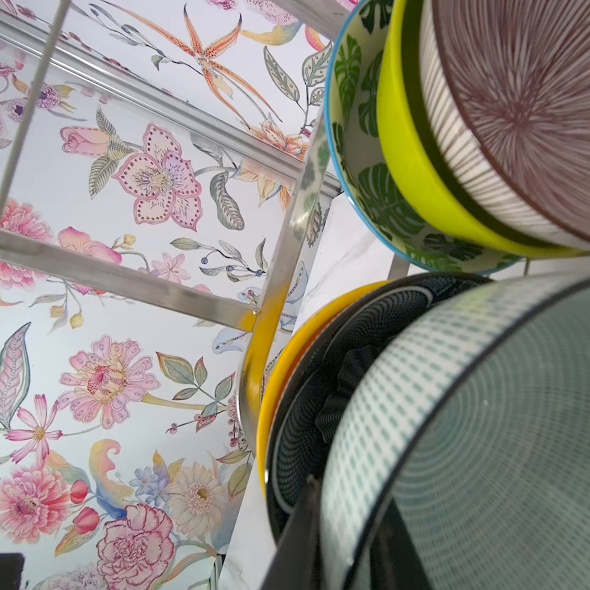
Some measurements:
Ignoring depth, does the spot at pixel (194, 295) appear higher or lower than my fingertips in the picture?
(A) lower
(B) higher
(B) higher
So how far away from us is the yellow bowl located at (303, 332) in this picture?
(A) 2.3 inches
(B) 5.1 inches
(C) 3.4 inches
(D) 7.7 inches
(B) 5.1 inches
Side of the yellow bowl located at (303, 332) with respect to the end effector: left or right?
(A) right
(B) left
(B) left
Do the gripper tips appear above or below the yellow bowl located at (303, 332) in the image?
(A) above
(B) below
(B) below
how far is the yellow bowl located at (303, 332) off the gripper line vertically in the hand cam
Up 0.7 inches
